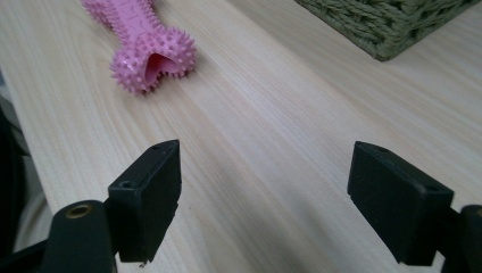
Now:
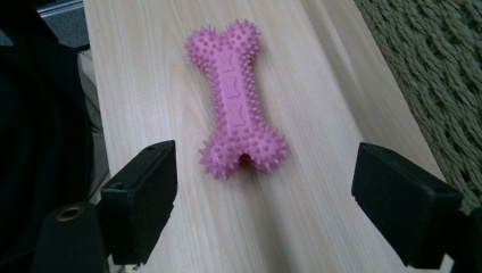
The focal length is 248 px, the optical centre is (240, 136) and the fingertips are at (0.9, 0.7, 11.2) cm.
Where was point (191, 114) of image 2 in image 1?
[105, 62]
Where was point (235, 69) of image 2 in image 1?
[131, 1]
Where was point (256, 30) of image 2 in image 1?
out of view
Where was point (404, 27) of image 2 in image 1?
out of view
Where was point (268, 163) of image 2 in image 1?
[181, 59]
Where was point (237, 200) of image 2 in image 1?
[164, 110]
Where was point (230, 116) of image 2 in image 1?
[131, 30]
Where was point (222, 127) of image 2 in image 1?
[127, 42]
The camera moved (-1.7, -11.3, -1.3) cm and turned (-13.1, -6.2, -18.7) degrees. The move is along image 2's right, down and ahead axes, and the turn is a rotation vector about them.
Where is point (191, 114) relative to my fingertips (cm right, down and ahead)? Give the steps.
Match in image 1: (105, 62)
Lens distortion: small
With the camera's turn undone = (105, 62) rotated by (13.1, 6.2, 18.7) degrees = (166, -39)
Shift in y = -39 - 114 = -153 px
Pixels from centre = -39 - 136 = -175 px
Depth = (focal length × move down - pixels from centre × move ahead) / shift = (248 × (-11.3) - (-175) × (-1.3)) / (-153) = (-2802.4 - 227.5) / (-153) = -3029.9 / (-153) = 19.8 cm
Right of the camera = (x - centre x) × depth / focal length = (191 - 240) × 19.8 / 248 = -3.9 cm
Down from the camera = (y - centre y) × depth / focal length = (114 - 136) × 19.8 / 248 = -1.8 cm
Offset = (right, down, depth) - fingertips = (-3.9, -1.8, 19.8) - (0.9, 0.7, 11.2) = (-4.8, -2.5, 8.6) cm
Between the fingers? no
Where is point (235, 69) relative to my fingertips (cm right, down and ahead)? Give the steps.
Match in image 1: (131, 1)
Lens distortion: small
With the camera's turn undone = (131, 1) rotated by (13.1, 6.2, 18.7) degrees = (210, -107)
Shift in y = -107 - 69 = -176 px
Pixels from centre = -107 - 136 = -243 px
Depth = (focal length × move down - pixels from centre × move ahead) / shift = (248 × (-11.3) - (-243) × (-1.3)) / (-176) = (-2802.4 - 315.9) / (-176) = -3118.3 / (-176) = 17.7 cm
Right of the camera = (x - centre x) × depth / focal length = (235 - 240) × 17.7 / 248 = -0.4 cm
Down from the camera = (y - centre y) × depth / focal length = (69 - 136) × 17.7 / 248 = -4.8 cm
Offset = (right, down, depth) - fingertips = (-0.4, -4.8, 17.7) - (0.9, 0.7, 11.2) = (-1.3, -5.5, 6.5) cm
Between the fingers? no
